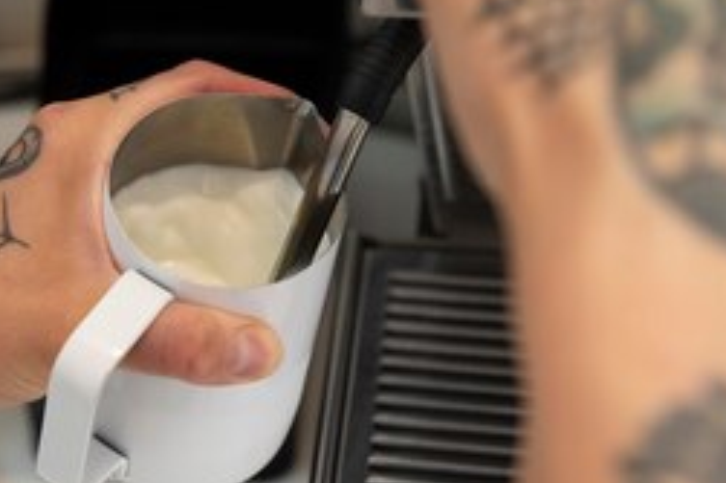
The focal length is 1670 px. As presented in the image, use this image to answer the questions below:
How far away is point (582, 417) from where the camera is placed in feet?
1.09

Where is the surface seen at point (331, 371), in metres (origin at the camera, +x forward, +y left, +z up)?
(0.61, 0.01, -0.05)

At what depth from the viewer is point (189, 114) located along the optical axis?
544 mm

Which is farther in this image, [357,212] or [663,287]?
[357,212]

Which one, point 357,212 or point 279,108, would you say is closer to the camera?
point 279,108

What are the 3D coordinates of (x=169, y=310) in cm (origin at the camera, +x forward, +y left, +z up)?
(48, 6, -2)

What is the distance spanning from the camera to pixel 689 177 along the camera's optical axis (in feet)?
1.09

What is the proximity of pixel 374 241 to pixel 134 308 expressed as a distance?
21 cm

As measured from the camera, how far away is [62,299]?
53 centimetres

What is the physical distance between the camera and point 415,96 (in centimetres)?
65

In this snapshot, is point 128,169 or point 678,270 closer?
point 678,270

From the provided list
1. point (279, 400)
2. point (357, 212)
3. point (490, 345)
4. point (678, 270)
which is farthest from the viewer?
point (357, 212)

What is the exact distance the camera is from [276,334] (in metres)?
0.49

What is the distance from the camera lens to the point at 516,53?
0.36m

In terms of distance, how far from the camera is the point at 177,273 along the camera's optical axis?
50cm

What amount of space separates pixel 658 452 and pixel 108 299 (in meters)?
0.20

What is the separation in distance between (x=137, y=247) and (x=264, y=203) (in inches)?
2.1

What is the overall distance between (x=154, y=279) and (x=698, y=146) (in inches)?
7.9

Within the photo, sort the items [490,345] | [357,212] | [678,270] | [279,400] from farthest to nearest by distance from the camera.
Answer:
[357,212] > [490,345] > [279,400] > [678,270]

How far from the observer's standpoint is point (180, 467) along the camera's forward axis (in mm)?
525

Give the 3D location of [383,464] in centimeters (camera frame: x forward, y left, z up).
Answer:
(58, -1, -8)

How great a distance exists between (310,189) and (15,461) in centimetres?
35

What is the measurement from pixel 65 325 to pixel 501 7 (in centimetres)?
23
